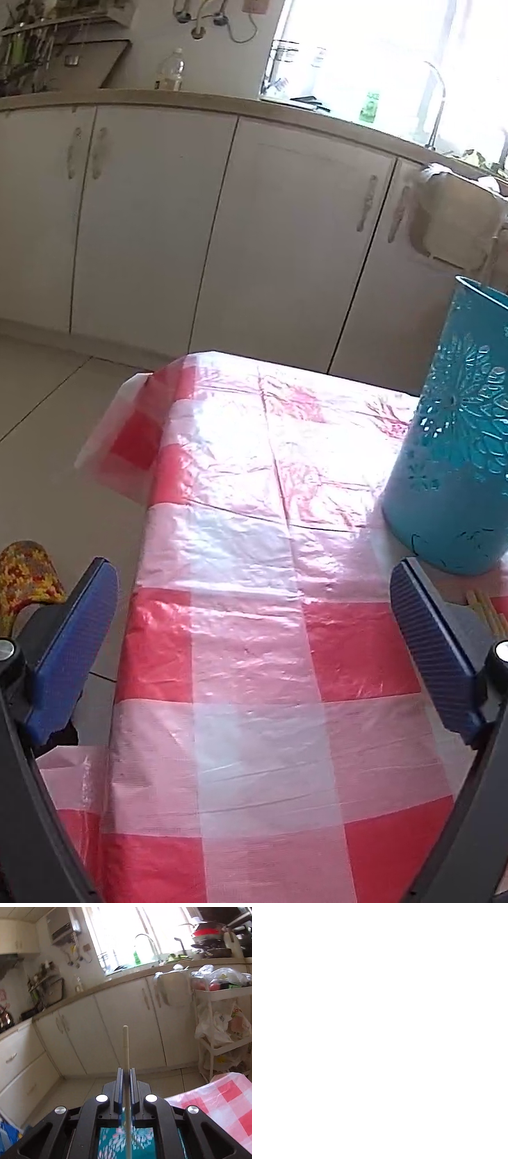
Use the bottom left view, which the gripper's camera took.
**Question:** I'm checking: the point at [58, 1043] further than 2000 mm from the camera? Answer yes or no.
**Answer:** no

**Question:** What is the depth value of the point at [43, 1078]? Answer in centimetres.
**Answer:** 109.0 cm

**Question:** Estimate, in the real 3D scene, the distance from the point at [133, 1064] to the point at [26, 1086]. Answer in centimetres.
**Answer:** 99.5 cm

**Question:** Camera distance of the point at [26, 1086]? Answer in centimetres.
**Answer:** 87.5 cm

